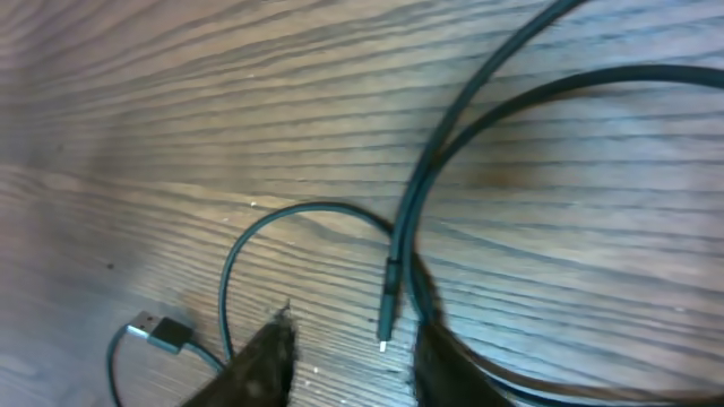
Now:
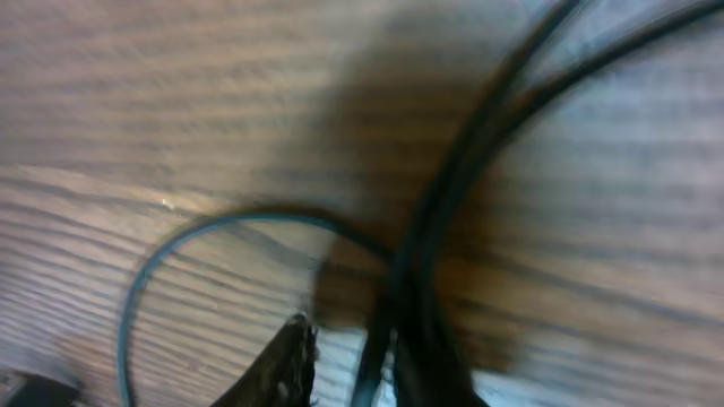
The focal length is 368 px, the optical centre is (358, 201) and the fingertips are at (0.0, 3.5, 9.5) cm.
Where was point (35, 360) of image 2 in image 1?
[165, 310]
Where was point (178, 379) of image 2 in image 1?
[257, 319]
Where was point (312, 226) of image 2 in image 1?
[342, 214]
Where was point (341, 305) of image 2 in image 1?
[364, 264]
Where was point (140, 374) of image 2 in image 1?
[233, 317]
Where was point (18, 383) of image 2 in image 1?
[158, 320]
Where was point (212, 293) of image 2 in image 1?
[280, 259]
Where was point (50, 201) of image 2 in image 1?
[179, 204]
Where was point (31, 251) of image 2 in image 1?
[165, 236]
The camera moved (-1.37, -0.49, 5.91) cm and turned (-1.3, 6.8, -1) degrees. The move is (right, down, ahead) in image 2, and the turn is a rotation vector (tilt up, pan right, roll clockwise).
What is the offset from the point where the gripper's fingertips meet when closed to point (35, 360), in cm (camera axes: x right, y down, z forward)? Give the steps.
In image 1: (165, 310)
Lens distortion: small
With the camera's turn undone = (165, 310) rotated by (1.3, -6.8, 1) degrees = (105, 305)
Shift in x = 105 - 35 = 70 px
Pixels from centre = 105 - 358 = -253 px
Depth = (focal length * move right - pixels from centre * move ahead) / shift = (368 * (-1.37) - (-253) * 5.91) / 70 = (-504.16 - (-1495.23)) / 70 = 991.07 / 70 = 14.2 cm
Right of the camera: about -12.6 cm
Down from the camera: about 6.2 cm
From the fingertips = (right, down, depth) - fingertips = (-12.6, 6.2, 14.2) - (0.0, 3.5, 9.5) = (-12.6, 2.7, 4.7) cm
Between the fingers? no
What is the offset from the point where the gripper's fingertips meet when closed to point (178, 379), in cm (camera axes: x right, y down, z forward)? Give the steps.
In image 1: (257, 319)
Lens distortion: small
With the camera's turn undone = (257, 319) rotated by (1.3, -6.8, 1) degrees = (207, 312)
Shift in y = 312 - 379 = -67 px
Pixels from centre = 312 - 201 = 111 px
Depth = (focal length * move down - pixels from centre * move ahead) / shift = (368 * (-0.49) - 111 * 5.91) / (-67) = (-180.32 - 656.01) / (-67) = -836.33 / (-67) = 12.5 cm
Right of the camera = (x - centre x) * depth / focal length = (178 - 358) * 12.5 / 368 = -6.1 cm
Down from the camera = (y - centre y) * depth / focal length = (379 - 201) * 12.5 / 368 = 6.0 cm
From the fingertips = (right, down, depth) - fingertips = (-6.1, 6.0, 12.5) - (0.0, 3.5, 9.5) = (-6.1, 2.5, 3.0) cm
Between the fingers? no
